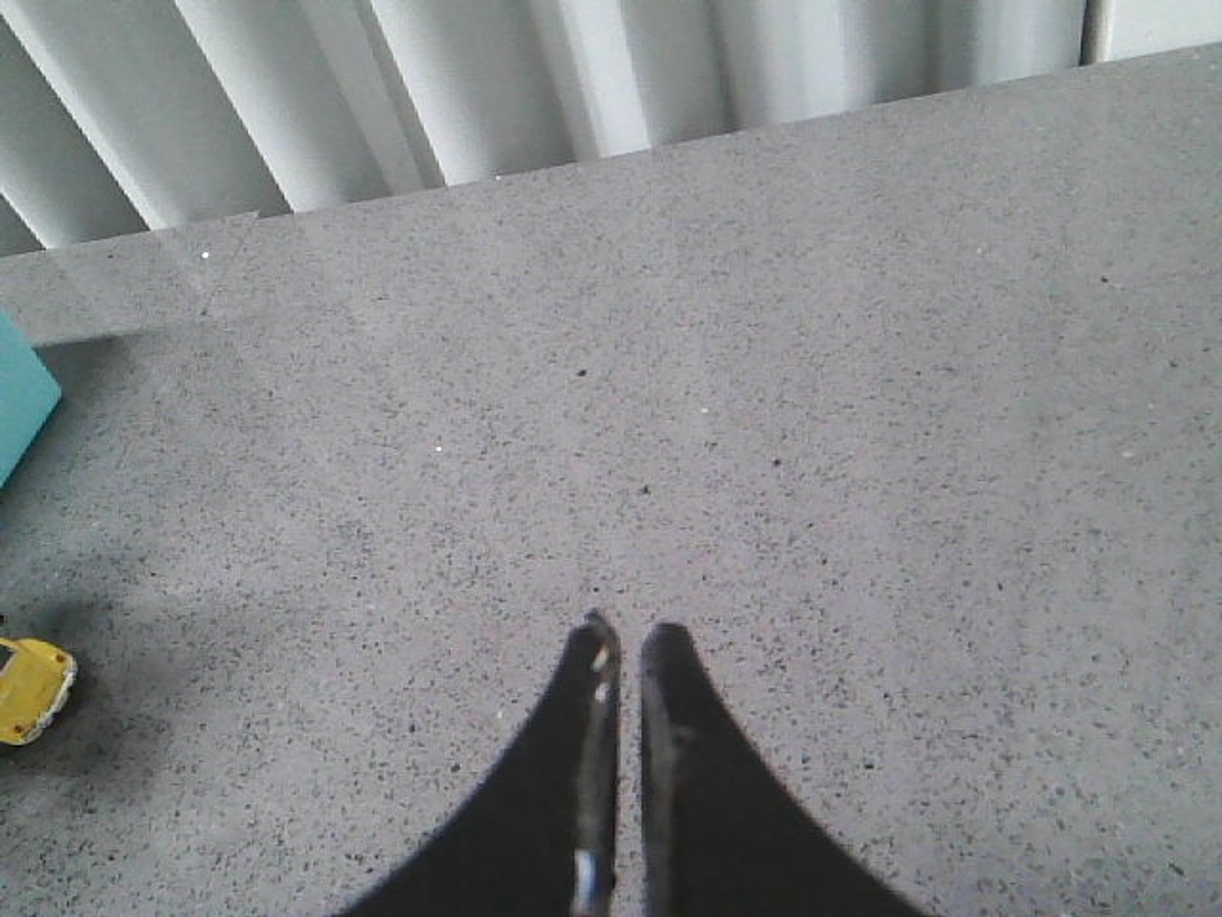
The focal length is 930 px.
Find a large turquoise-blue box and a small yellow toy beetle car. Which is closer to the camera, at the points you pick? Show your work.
Large turquoise-blue box: pixel (27, 386), depth ~ 55.4 cm
Small yellow toy beetle car: pixel (35, 669), depth ~ 40.4 cm
Depths: 40.4 < 55.4
Closer to the camera: small yellow toy beetle car
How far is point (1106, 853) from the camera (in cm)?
27.8
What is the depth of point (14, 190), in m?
0.71
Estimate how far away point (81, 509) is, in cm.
50.3
